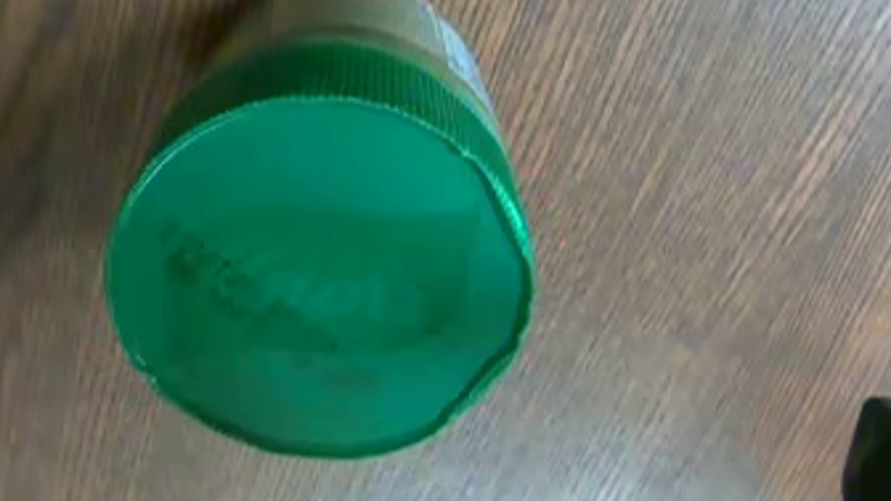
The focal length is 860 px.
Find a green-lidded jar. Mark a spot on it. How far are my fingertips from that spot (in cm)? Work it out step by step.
Where the fingertips would meet: at (406, 445), depth ≈ 9.5 cm
Green-lidded jar: at (319, 269), depth ≈ 13.1 cm
Ahead = object depth - fingertip depth = 13.1 - 9.5 = 3.6 cm
Right of the fingertips ≈ -1.3 cm
Down from the fingertips ≈ -1.4 cm
Distance = √(ahead² + right² + down²) = √(3.6² + (-1.3)² + (-1.4)²) = 4.1 cm
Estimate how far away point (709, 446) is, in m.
0.253
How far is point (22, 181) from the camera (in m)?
0.214
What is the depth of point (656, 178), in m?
0.219
